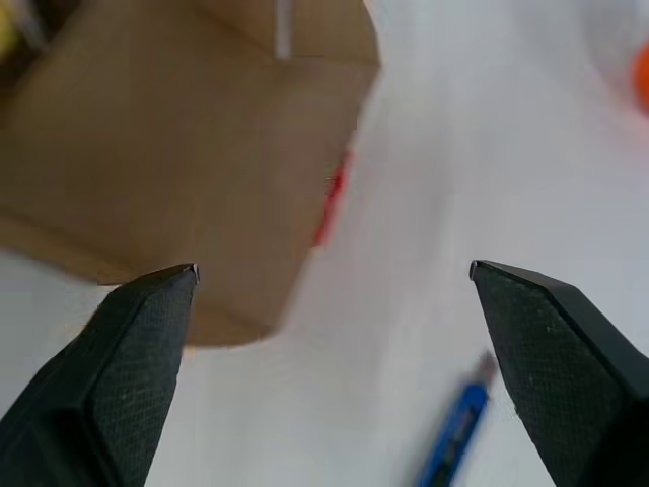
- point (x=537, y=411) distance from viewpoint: 7.3 centimetres
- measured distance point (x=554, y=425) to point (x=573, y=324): 1.9 centimetres
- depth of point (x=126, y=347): 6.4 centimetres
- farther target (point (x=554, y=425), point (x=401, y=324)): point (x=401, y=324)
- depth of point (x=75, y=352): 6.1 centimetres
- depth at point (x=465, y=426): 19.7 centimetres
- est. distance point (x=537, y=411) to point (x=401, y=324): 13.7 centimetres
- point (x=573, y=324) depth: 6.5 centimetres
